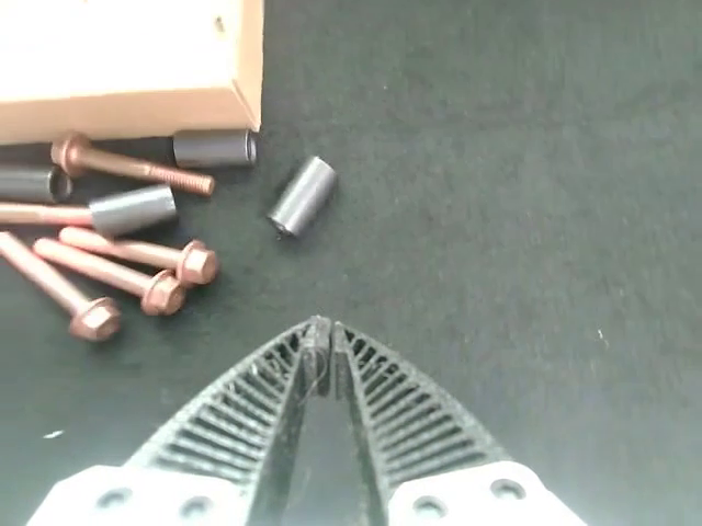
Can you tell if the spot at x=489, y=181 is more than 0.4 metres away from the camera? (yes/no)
no
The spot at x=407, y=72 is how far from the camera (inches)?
9.8 inches
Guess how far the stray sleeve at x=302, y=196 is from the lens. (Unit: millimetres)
216 millimetres
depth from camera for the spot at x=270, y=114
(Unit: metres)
0.251 metres
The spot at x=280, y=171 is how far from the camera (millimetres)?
243 millimetres
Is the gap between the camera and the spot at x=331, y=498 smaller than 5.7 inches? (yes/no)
no
